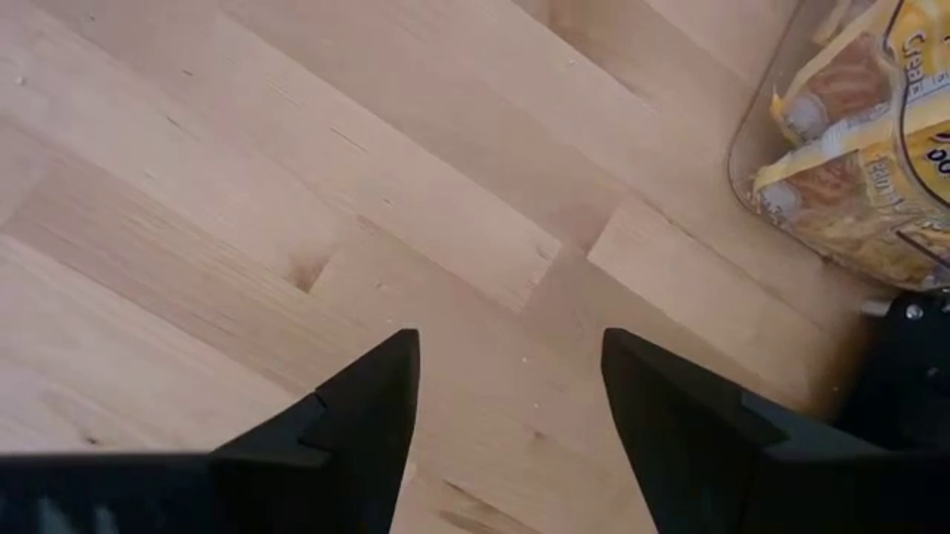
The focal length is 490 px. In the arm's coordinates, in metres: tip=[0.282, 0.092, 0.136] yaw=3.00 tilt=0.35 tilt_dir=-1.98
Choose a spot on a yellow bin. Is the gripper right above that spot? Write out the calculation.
Yellow bin: at (846, 163)
Going straight down, the gripper lands at: (465, 295)
Offset right in the image ≈ 0.187 m
Offset up in the image ≈ 0.066 m
Image right, in the arm's axes = (cos(yaw), sin(yaw)) = (cos(3.00), sin(3.00)) = (-0.990, 0.141)
Image up, in the arm's axes = (-sin(yaw), cos(yaw)) = (-0.141, -0.990)
Move = offset right × image right + offset up × image up = 0.187 × (-0.990, 0.141) + 0.066 × (-0.141, -0.990) = (-0.194, -0.039) m
Target = tip + move = (0.282, 0.092) + (-0.194, -0.039) = (0.088, 0.053) m
Length of the move = √((-0.194)² + (-0.039)²) = 0.198 m
Lined up (within 0.02 m)? 0.198 ≥ 0.02, so no
